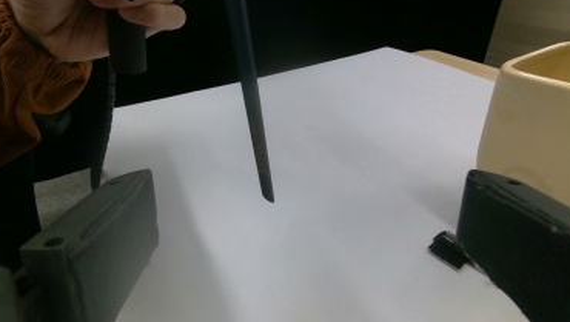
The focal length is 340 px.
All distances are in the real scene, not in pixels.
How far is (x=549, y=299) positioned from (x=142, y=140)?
41.1 cm

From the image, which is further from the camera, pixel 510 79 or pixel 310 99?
pixel 310 99

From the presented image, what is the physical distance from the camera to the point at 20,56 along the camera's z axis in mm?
219

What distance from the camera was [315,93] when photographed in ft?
1.563

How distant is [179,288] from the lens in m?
0.223

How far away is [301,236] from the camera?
0.253 meters

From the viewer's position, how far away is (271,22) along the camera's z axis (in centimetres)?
84.2

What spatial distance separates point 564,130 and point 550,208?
14.6 cm

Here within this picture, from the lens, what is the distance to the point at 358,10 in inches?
36.63

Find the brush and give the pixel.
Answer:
(251,124)

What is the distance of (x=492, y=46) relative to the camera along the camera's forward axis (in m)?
1.509

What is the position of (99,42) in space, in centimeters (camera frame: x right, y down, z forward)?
(-12.6, -8.1, 22.3)

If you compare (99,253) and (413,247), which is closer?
(99,253)

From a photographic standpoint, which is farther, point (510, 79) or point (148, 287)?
point (148, 287)

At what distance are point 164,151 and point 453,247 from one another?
0.301 meters

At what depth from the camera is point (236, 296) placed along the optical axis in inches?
8.44

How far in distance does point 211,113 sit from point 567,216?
0.422 m

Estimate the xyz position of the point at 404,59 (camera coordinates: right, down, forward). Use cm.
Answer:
(19.7, -16.8, 55.6)
